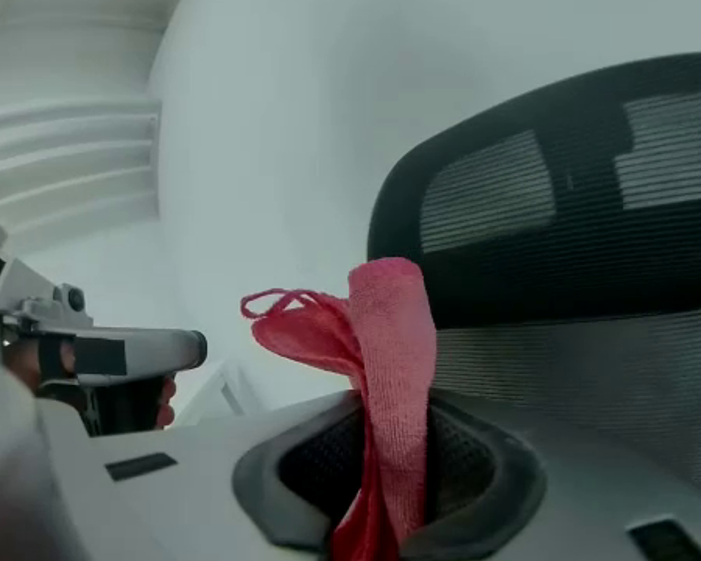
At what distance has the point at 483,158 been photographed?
0.455 feet

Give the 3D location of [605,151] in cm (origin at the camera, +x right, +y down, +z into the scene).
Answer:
(15.1, -8.0, 8.0)

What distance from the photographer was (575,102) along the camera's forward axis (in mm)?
85

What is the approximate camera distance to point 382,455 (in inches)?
3.20

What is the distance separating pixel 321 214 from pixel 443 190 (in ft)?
0.952

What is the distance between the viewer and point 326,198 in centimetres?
39.8

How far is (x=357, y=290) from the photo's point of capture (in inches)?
3.71

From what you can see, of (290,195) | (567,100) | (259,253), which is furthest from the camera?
(259,253)

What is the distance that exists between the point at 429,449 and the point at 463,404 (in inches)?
1.16

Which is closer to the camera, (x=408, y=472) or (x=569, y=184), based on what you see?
(x=408, y=472)

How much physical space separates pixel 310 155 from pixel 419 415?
427 millimetres

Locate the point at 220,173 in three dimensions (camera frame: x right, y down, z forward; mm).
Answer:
(-377, -293, 611)

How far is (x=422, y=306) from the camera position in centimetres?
9.0

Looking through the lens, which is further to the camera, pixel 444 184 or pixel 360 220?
pixel 360 220

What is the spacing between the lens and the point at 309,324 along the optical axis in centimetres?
12.0

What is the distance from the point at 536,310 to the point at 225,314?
93.6cm

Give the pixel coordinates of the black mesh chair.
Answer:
(633, 243)

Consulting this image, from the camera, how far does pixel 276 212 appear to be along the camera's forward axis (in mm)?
497

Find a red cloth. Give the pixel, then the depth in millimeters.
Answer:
(394, 352), 84 millimeters
